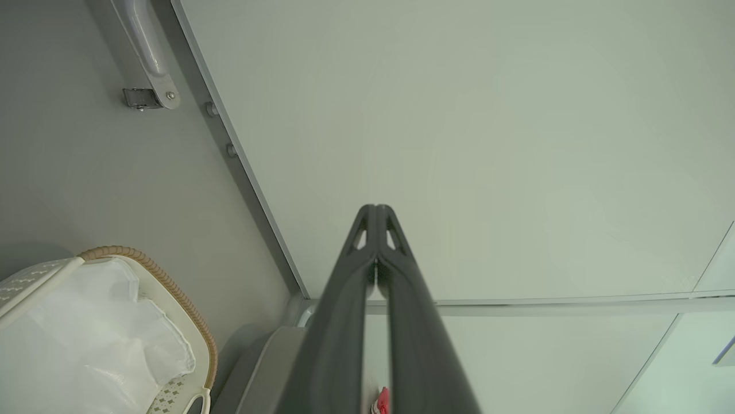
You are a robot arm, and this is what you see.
> What distance separates the spot at 556,162 from the camera? I need it in cm. Leave out the unit.
56.8
> What distance separates the spot at 666,39 from the camera? I need it in cm. Leave out the unit.
41.9
> What distance separates the spot at 296,287 from the camera? I need it in cm. Leave out the unit.
100.9
> What distance separates the spot at 592,375 from the camera? I need it in cm. Leave out the unit.
95.8
> What distance separates the spot at 527,15 from the camera? I need it in cm. Leave out the unit.
44.6
> What distance separates the spot at 452,23 from the camera? I need it in cm. Leave out the unit.
47.4
> Judge whether the spot at 559,53 lies more than 110 cm away from the camera. Write 1 for yes and 0 for no.
0
> How far is the spot at 556,162 to the spot at 452,23? I need it in cm. Leave out the unit.
34.7
